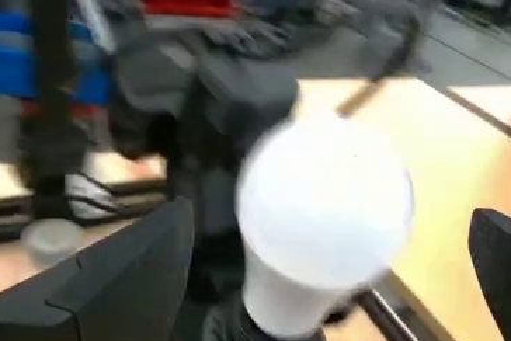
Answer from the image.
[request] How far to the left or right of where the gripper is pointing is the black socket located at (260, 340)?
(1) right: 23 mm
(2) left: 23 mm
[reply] (2)
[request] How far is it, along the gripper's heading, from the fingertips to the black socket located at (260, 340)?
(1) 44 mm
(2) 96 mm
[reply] (1)
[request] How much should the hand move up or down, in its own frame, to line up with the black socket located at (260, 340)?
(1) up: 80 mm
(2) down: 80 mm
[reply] (2)
